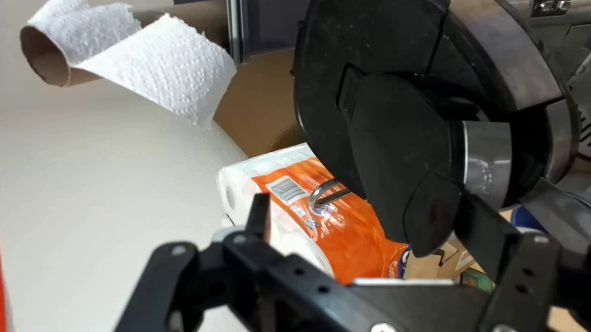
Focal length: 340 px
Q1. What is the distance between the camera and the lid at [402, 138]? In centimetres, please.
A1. 19 cm

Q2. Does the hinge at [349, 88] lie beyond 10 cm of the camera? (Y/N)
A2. Y

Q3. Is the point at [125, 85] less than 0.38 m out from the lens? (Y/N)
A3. Y

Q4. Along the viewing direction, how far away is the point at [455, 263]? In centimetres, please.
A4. 51 cm

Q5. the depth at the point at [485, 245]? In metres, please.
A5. 0.13 m

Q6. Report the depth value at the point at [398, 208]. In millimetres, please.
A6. 205 mm

